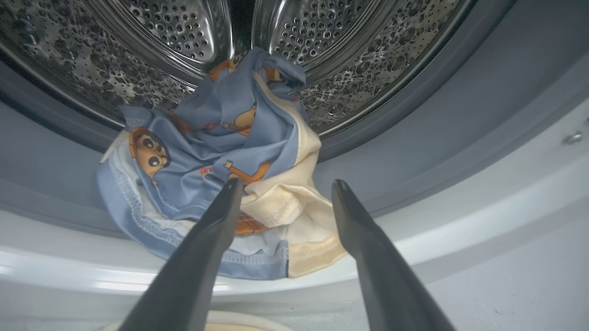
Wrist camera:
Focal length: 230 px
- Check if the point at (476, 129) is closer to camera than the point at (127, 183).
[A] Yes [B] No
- A
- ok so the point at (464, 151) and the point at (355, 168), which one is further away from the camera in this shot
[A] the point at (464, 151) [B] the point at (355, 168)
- B
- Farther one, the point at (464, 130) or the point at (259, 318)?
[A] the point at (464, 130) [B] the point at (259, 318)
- B
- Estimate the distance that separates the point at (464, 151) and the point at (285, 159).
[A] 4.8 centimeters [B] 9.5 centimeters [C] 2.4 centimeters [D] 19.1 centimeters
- B
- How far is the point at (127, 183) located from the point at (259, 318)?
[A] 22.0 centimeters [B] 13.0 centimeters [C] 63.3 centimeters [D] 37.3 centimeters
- A
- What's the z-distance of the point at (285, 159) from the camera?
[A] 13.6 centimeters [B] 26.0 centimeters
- A
